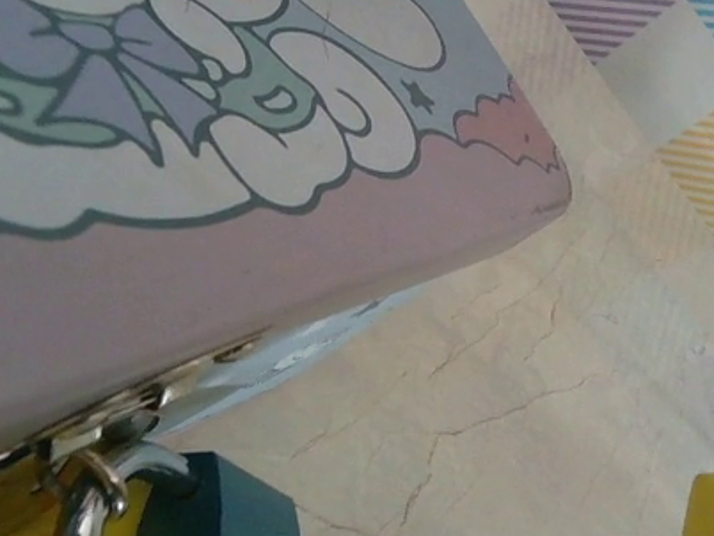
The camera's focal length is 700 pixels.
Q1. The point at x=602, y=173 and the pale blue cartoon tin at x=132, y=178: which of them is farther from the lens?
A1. The point at x=602, y=173

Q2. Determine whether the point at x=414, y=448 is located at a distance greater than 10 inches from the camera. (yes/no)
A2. No

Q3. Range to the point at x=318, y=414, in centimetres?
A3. Approx. 16 centimetres

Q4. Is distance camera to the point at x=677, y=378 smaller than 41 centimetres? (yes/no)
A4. Yes

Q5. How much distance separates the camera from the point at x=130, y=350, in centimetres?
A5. Approx. 6 centimetres

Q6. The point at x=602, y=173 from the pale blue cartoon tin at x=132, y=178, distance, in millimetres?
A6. Approx. 355 millimetres

